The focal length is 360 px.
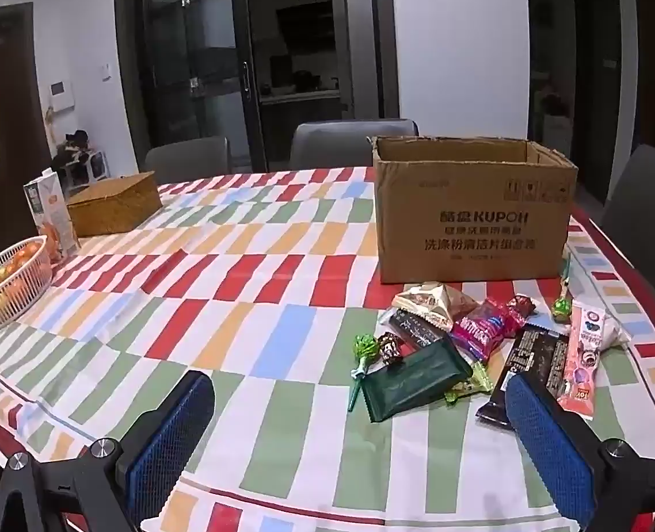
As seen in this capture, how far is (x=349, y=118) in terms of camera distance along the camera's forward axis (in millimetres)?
1764

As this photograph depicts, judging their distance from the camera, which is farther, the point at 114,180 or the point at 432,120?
the point at 432,120

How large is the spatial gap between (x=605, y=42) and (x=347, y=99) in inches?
96.59

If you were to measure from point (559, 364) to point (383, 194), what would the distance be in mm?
241

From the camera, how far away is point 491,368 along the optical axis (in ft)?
0.95

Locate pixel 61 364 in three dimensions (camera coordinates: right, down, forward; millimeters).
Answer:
(-345, 121, 347)

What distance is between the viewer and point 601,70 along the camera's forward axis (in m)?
2.05

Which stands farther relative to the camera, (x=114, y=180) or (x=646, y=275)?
(x=114, y=180)

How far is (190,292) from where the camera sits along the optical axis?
46.0 centimetres

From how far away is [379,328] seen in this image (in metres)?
0.36

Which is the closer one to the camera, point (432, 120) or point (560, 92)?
point (432, 120)

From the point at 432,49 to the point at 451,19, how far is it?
0.17 m

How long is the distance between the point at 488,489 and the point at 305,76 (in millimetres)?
3990

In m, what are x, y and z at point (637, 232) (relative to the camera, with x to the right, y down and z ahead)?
(0.787, -0.094, 0.645)

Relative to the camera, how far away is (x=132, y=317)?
0.42 meters

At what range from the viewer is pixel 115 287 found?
0.50 meters

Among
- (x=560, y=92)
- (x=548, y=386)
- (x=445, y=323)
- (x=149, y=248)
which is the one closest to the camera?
(x=548, y=386)

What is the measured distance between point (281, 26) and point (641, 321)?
401.3 centimetres

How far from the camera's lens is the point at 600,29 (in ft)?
6.14

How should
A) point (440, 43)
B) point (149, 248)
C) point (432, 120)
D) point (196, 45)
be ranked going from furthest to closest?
point (196, 45), point (432, 120), point (440, 43), point (149, 248)

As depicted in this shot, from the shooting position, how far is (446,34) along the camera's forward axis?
1214 millimetres

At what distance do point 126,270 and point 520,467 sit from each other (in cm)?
61.5

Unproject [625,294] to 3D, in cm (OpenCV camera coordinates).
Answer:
(37.9, 3.5, 33.4)
